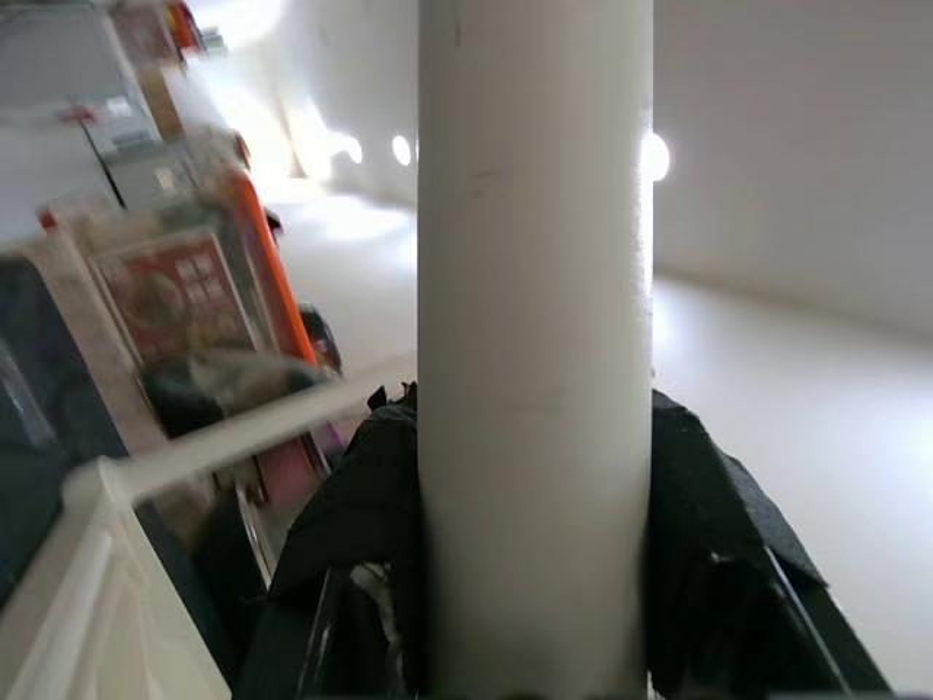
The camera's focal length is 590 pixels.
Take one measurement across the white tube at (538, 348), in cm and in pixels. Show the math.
Actual span ~ 2.7 cm
Edges: (419, 348), (649, 348)
Span in pixels = 649 - 419 = 230 px
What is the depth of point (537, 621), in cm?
6.3
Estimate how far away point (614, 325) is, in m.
0.064
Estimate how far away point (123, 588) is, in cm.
50.1
